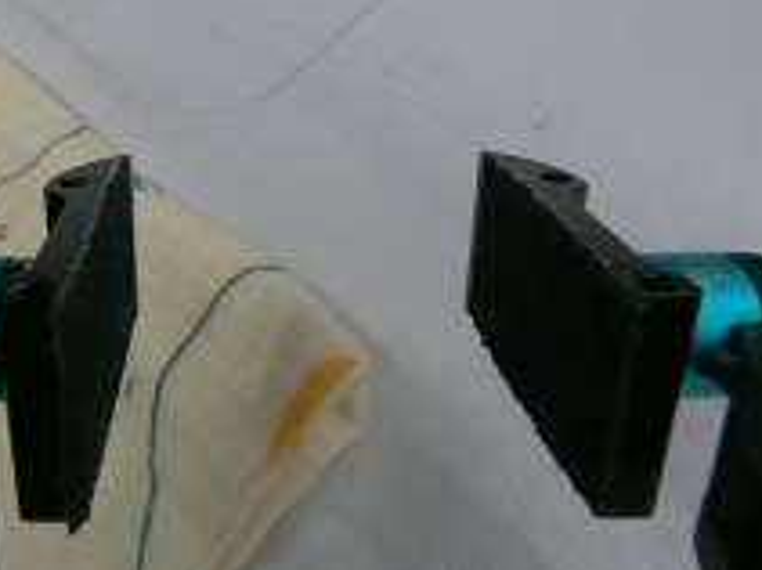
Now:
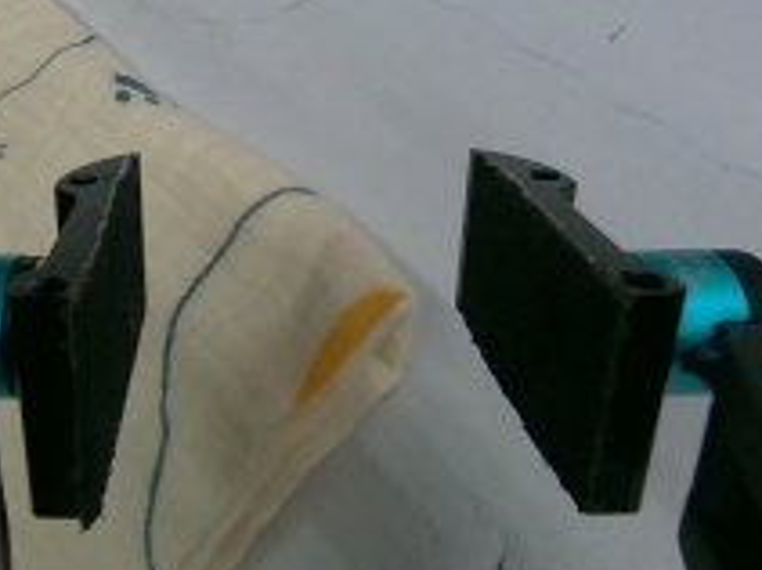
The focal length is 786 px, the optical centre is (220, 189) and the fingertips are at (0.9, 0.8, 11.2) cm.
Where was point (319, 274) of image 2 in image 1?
[285, 343]
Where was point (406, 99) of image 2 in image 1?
[364, 181]
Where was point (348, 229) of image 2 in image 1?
[311, 302]
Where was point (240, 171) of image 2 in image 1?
[216, 251]
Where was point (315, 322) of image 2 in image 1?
[283, 386]
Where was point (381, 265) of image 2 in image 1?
[339, 334]
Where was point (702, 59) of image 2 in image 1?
[616, 146]
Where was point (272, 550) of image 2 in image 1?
out of view
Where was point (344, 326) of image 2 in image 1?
[308, 389]
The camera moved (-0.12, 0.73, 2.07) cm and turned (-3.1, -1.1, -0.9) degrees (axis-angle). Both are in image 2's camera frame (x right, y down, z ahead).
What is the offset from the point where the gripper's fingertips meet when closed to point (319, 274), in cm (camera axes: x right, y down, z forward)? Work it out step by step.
Same point in image 1: (285, 343)
Lens distortion: small
Corrected for the turn = (285, 343) rotated by (3.1, 1.1, 0.9) degrees = (297, 301)
Shift in y = 301 - 274 = 27 px
Pixels from centre = 301 - 189 = 112 px
Depth = (focal length * move down - pixels from centre * move ahead) / shift = (786 * 0.73 - 112 * 2.07) / 27 = (573.78 - 231.84) / 27 = 341.94 / 27 = 12.7 cm
Right of the camera = (x - centre x) * depth / focal length = (319 - 220) * 12.7 / 786 = 1.6 cm
Down from the camera = (y - centre y) * depth / focal length = (274 - 189) * 12.7 / 786 = 1.4 cm
Offset = (right, down, depth) - fingertips = (1.6, 1.4, 12.7) - (0.9, 0.8, 11.2) = (0.7, 0.6, 1.5) cm
Is that point where the fingertips would close? maybe
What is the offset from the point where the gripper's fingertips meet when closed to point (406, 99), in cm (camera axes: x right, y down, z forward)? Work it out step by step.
Same point in image 1: (364, 181)
Lens distortion: small
Corrected for the turn = (364, 181) rotated by (3.1, 1.1, 0.9) degrees = (380, 141)
Shift in y = 141 - 99 = 42 px
Pixels from centre = 141 - 189 = -48 px
Depth = (focal length * move down - pixels from centre * move ahead) / shift = (786 * 0.73 - (-48) * 2.07) / 42 = (573.78 - (-99.36)) / 42 = 673.14 / 42 = 16.0 cm
Right of the camera = (x - centre x) * depth / focal length = (406 - 220) * 16.0 / 786 = 3.8 cm
Down from the camera = (y - centre y) * depth / focal length = (99 - 189) * 16.0 / 786 = -1.8 cm
Offset = (right, down, depth) - fingertips = (3.8, -1.8, 16.0) - (0.9, 0.8, 11.2) = (2.9, -2.6, 4.8) cm
Is that point where the fingertips would close? no
